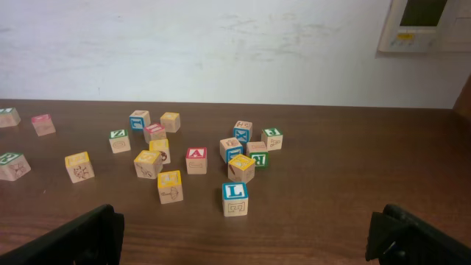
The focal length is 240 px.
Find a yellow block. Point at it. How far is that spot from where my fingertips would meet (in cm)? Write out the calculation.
Where the fingertips would meet: pixel (232, 219), depth ~ 9.5 cm
Yellow block: pixel (169, 179), depth ~ 32.2 cm
Ahead = object depth - fingertip depth = 32.2 - 9.5 = 22.7 cm
Right of the fingertips ~ -8.6 cm
Down from the fingertips ~ 2.9 cm
Distance = sqrt(ahead**2 + right**2 + down**2) = sqrt(22.7**2 + (-8.6)**2 + 2.9**2) = 24.4 cm
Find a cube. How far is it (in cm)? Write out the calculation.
Location: (79, 168)
Edge pixels: (75, 154), (83, 179)
Span in pixels = sqrt((83 - 75)**2 + (179 - 154)**2) = 26 px
Real span ~ 4.1 cm
Distance from the camera = focal length * real span / span in pixels = 240 * 4.1 / 26 = 37.8 cm
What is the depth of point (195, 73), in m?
0.602
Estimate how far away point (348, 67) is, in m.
0.588
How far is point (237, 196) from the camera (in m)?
0.295
